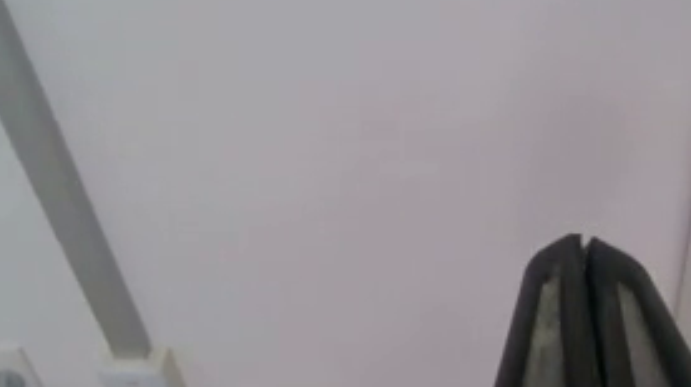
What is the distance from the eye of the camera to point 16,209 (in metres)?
0.663

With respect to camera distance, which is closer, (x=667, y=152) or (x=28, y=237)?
(x=667, y=152)

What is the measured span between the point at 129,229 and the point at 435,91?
26.1cm

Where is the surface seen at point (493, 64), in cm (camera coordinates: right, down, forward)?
(9.7, -8.4, 54.1)

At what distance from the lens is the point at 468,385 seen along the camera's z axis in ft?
2.327

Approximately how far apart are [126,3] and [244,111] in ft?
0.309

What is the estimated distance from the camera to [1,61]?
58.0cm

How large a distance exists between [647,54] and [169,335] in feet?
1.465

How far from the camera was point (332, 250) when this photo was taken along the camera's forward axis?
642 millimetres

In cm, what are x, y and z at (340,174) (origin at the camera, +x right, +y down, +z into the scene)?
(-0.3, -1.2, 60.4)

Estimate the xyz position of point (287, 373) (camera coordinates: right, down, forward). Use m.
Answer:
(-0.051, 0.159, 0.728)

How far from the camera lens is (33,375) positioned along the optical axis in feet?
2.524

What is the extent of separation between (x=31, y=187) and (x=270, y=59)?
19.7 cm

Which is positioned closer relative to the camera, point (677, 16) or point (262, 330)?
point (677, 16)

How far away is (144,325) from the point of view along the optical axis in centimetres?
71.3

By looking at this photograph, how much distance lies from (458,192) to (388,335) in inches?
6.12

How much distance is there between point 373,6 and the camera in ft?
1.750

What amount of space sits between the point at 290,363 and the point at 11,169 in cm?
25.6

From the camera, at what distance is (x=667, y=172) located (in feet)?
1.841

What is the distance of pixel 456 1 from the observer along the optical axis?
52.3 cm

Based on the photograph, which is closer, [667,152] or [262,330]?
[667,152]
